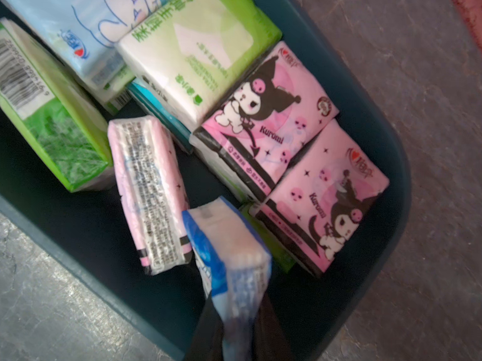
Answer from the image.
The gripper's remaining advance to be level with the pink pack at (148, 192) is 3.0 cm.
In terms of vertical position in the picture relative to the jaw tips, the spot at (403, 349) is further down.
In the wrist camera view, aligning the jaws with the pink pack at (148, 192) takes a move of 4.5 cm to the left and 3.5 cm up.
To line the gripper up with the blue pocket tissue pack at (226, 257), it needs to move 0.4 cm to the left.
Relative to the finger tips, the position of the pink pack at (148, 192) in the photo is higher.
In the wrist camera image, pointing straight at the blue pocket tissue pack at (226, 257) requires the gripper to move up.
